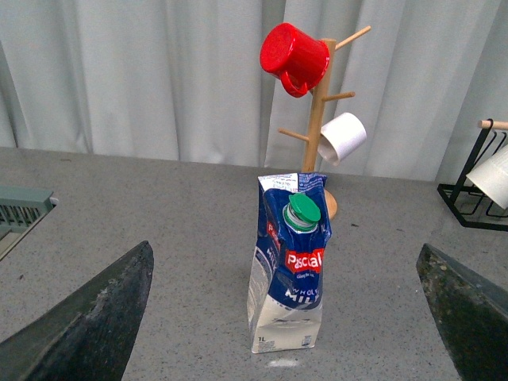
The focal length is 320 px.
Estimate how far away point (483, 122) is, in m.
0.53
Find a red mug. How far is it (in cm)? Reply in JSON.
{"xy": [295, 57], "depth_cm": 40.3}
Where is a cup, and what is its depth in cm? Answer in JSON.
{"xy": [343, 134], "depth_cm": 51.8}
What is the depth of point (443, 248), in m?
0.53
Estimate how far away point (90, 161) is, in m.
0.71
